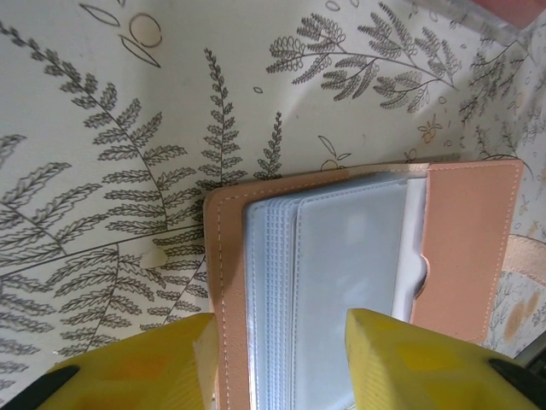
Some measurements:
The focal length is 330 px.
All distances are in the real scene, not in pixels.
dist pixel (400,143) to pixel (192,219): 0.097 m
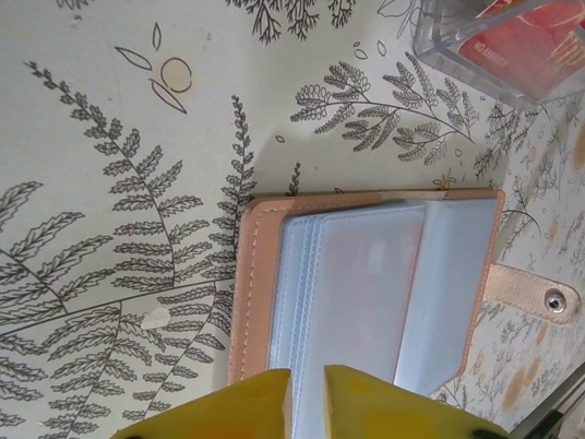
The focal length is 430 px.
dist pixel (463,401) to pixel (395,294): 0.161 m
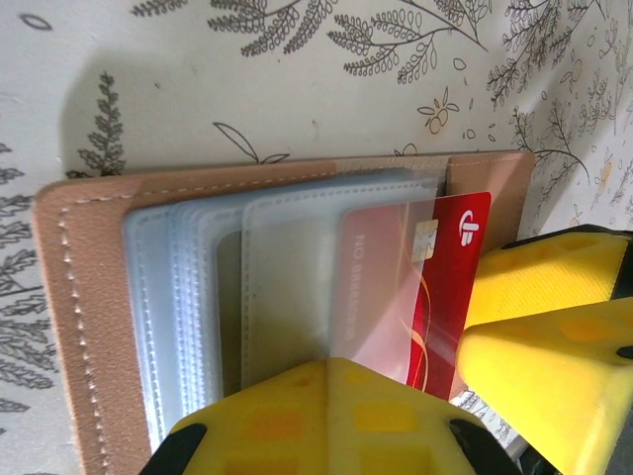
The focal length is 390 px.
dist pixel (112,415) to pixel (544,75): 0.175 m
